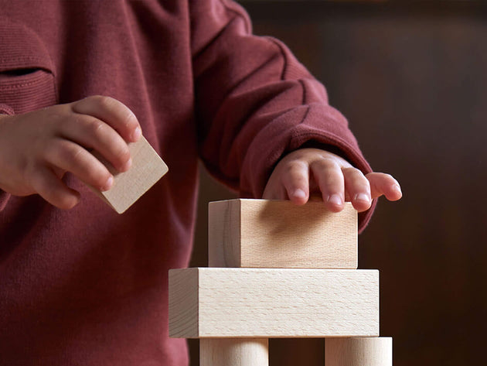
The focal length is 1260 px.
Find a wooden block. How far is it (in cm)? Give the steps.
Location: (274, 302)
Opposite edges: (170, 302), (377, 302)
Apparent size = 377 - 170 = 207 px
True size ~ 11.6 cm
Distance = focal length * true size / apparent size = 1260 * 11.6 / 207 = 70.6 cm
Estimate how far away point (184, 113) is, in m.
0.991
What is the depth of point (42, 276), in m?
0.915
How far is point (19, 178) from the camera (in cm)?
72.1
